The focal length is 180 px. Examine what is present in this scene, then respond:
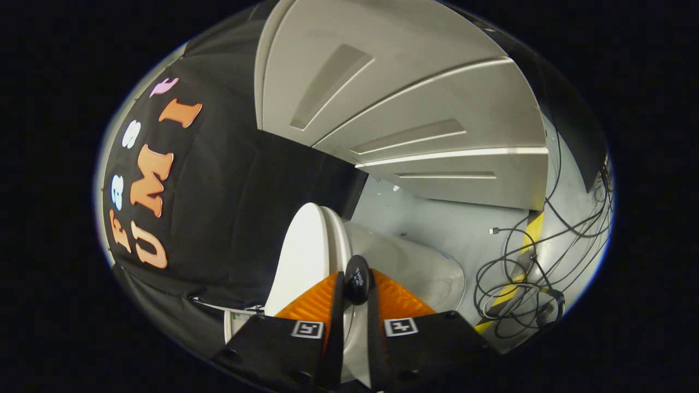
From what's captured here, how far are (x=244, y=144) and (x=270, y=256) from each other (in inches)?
33.23

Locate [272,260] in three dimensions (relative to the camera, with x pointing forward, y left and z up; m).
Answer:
(1.118, 0.587, -0.459)

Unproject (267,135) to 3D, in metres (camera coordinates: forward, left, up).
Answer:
(0.843, 0.490, 0.438)

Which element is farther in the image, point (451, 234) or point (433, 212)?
point (433, 212)

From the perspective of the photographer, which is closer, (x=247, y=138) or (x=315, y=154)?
(x=247, y=138)

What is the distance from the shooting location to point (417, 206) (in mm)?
649

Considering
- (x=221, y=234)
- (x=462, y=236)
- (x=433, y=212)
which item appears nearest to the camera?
(x=462, y=236)

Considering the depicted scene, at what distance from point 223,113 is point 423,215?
116.7cm

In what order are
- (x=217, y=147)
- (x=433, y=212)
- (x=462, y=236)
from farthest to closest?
(x=217, y=147)
(x=433, y=212)
(x=462, y=236)

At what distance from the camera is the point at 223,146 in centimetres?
73.4

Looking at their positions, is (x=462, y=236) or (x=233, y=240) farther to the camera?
(x=233, y=240)

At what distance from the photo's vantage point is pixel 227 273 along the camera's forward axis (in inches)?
38.32

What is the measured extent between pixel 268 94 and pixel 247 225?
98.2 cm

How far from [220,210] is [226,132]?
1.689 feet

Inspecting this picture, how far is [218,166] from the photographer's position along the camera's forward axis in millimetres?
758

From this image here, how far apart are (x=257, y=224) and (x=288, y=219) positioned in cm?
20.3

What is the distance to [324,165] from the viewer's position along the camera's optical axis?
1076 mm

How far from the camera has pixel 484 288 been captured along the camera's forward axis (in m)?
0.31

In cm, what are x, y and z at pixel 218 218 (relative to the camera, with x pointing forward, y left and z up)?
(83.9, 82.1, -10.2)

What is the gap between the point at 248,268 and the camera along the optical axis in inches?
41.18

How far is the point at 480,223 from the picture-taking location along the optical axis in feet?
1.35

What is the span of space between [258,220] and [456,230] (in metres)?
1.03

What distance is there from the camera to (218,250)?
890mm
